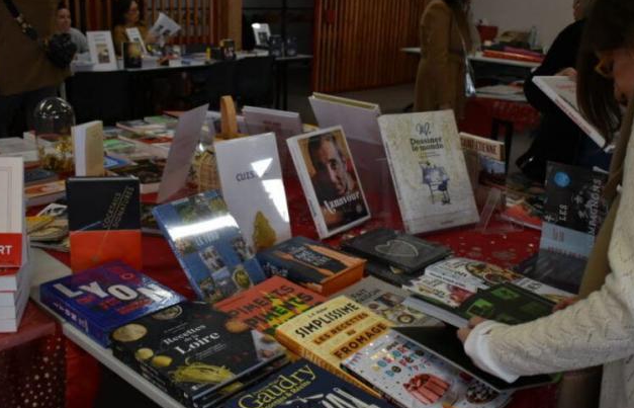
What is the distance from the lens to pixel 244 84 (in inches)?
229

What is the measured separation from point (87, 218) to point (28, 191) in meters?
0.63

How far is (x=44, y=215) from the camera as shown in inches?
69.7

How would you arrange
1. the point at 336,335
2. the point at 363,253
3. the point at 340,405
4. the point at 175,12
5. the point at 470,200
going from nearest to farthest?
the point at 340,405 < the point at 336,335 < the point at 363,253 < the point at 470,200 < the point at 175,12

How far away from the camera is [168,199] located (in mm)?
1992

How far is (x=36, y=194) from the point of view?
1.88 meters

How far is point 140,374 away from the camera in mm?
1091

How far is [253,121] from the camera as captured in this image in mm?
2136

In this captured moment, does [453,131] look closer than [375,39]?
Yes

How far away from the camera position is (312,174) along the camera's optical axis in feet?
5.73

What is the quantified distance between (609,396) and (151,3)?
7.49m

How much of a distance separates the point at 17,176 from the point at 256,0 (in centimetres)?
969

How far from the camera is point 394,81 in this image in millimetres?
10807

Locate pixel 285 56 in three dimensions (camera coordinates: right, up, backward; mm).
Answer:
(-332, 1564, -6657)

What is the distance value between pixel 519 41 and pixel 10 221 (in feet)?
27.1

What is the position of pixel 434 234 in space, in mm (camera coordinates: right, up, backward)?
(343, -89, -1843)

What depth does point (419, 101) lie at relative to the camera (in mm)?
3935

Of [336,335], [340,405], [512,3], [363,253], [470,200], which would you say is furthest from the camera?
[512,3]

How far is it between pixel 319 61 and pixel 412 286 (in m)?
8.14

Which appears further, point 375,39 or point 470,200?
point 375,39

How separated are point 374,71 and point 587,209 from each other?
9.02 meters

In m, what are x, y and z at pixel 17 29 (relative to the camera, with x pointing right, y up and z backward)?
(-1.77, 1.03, -3.70)

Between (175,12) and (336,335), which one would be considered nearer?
(336,335)
